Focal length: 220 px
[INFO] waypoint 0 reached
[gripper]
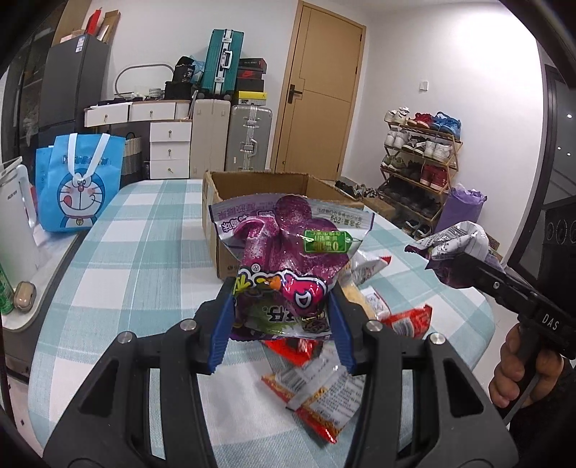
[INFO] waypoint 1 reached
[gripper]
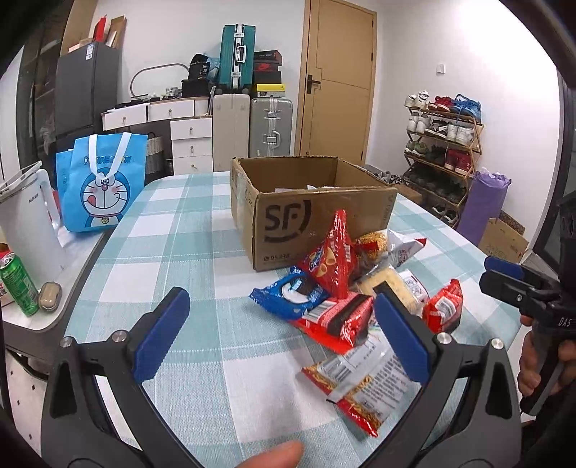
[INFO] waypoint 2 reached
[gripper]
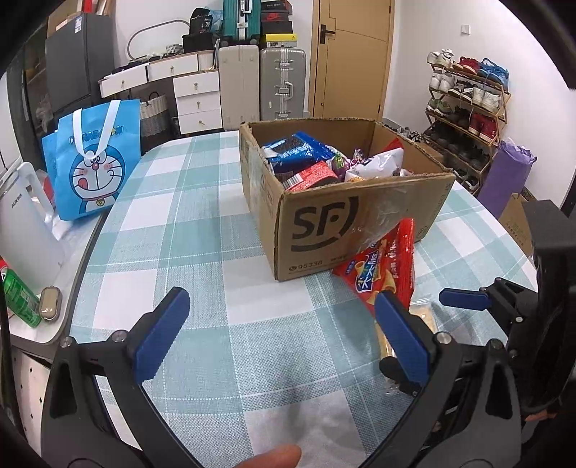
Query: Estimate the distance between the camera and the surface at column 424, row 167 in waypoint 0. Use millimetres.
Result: Roughly 1918 mm from the viewpoint.
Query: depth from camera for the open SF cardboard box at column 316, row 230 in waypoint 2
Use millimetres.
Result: About 226 mm.
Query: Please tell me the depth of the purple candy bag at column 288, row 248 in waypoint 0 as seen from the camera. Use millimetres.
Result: About 121 mm from the camera.
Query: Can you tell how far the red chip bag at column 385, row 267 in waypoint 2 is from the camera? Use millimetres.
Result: Roughly 205 mm.
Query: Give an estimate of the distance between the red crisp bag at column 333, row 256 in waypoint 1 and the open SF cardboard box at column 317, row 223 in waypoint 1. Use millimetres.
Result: Around 91 mm, point to point.
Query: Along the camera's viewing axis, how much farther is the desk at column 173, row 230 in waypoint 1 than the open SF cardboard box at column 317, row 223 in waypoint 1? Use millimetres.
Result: 102 mm more distance.
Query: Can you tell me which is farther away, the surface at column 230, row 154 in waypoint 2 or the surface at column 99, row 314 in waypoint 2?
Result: The surface at column 230, row 154 in waypoint 2 is deeper.
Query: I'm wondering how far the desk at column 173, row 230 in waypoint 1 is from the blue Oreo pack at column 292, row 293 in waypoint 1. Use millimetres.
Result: 330 mm or so.
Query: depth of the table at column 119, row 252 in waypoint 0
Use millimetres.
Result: Maybe 357 mm.
